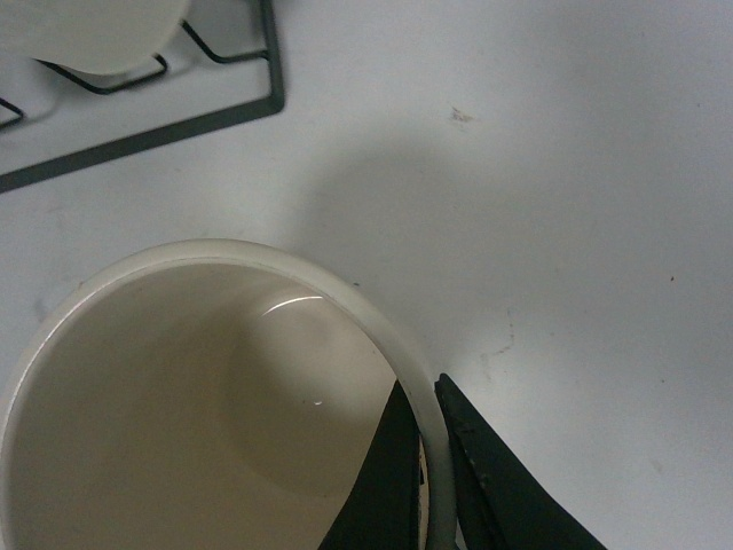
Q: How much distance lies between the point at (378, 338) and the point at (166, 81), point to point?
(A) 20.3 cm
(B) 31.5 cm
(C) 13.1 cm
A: (A)
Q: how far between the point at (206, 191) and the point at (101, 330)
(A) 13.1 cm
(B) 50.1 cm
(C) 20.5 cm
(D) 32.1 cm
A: (A)
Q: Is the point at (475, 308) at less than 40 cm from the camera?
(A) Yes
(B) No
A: (A)
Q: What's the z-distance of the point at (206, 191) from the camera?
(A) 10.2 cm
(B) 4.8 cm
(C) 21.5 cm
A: (C)
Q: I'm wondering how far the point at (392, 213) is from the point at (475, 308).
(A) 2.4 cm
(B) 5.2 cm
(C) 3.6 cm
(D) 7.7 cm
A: (B)
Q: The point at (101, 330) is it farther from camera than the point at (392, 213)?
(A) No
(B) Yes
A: (A)
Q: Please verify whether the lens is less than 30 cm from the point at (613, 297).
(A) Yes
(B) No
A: (A)
